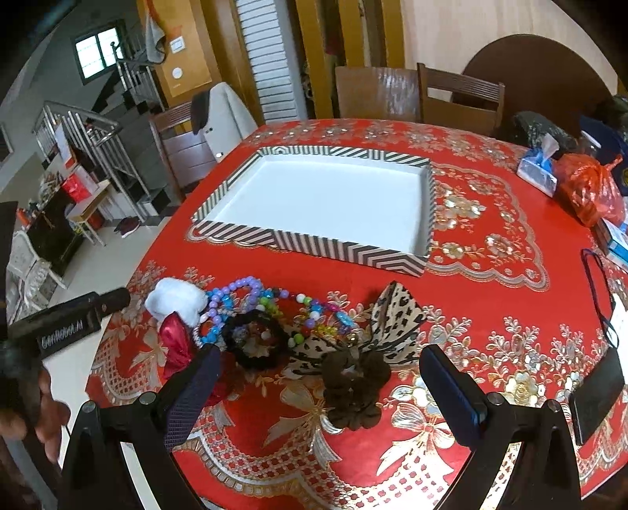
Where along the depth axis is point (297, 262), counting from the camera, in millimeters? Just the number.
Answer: 290
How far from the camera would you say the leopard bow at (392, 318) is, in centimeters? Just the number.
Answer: 20.7
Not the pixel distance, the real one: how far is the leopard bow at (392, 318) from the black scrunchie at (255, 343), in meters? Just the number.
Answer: 0.136
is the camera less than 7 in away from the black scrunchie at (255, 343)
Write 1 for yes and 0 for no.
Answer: 0
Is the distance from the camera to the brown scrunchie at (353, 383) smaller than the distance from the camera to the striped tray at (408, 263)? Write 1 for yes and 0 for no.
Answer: 1
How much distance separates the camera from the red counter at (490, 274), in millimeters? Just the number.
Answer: 242
